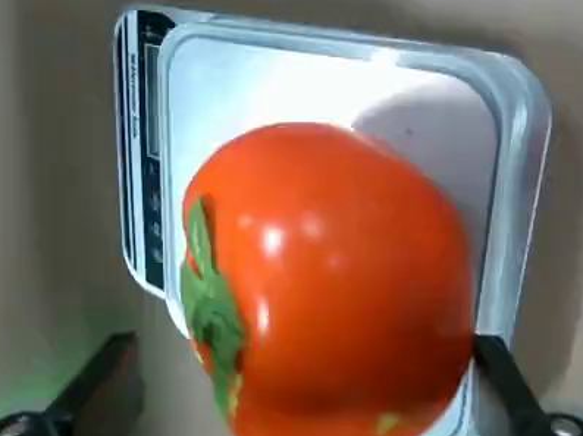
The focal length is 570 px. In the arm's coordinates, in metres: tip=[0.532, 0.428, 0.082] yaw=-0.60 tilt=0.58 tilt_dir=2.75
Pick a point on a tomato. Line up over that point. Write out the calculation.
Tomato: at (328, 294)
Going straight down, the gripper lands at: (309, 341)
Gap right in the picture ≈ 0.017 m
Gap up in the picture ≈ 0.028 m
Picture right, in the arm's axes = (cos(yaw), sin(yaw)) = (cos(-0.60), sin(-0.60)) = (0.825, -0.565)
Picture up, in the arm's axes = (-sin(yaw), cos(yaw)) = (0.565, 0.825)
Move = gap right * picture right + gap up * picture up = 0.017 * (0.825, -0.565) + 0.028 * (0.565, 0.825) = (0.030, 0.013) m
New position = tip + move = (0.532, 0.428) + (0.030, 0.013) = (0.562, 0.441) m
Distance to move = sqrt(0.030^2 + 0.013^2) = 0.033 m
Lined up to begin with (within 0.02 m)? 0.033 >= 0.02, so no
